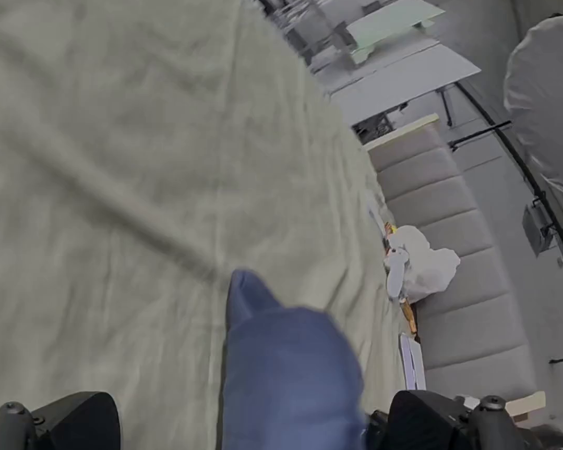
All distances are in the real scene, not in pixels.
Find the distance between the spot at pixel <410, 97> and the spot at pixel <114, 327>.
roughly 3.031 metres
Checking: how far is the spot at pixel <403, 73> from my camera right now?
roughly 2.851 metres
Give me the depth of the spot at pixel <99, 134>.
roughly 0.144 metres
